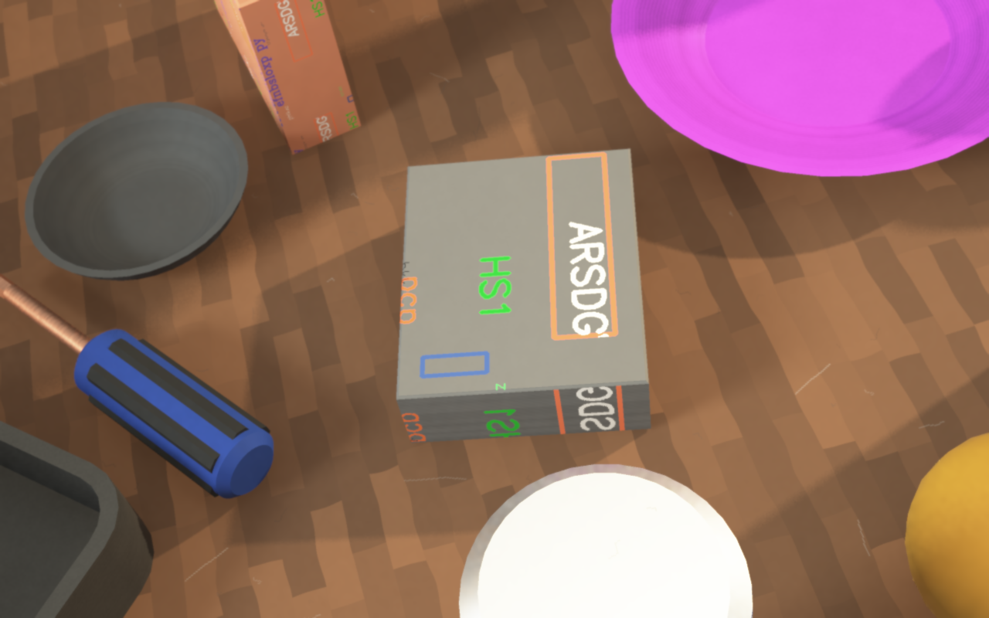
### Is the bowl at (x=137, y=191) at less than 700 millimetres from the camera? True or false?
true

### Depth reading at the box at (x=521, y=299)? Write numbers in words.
four hundred four millimetres

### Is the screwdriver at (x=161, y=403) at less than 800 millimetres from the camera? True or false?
true

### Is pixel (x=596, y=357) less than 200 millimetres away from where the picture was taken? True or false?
false

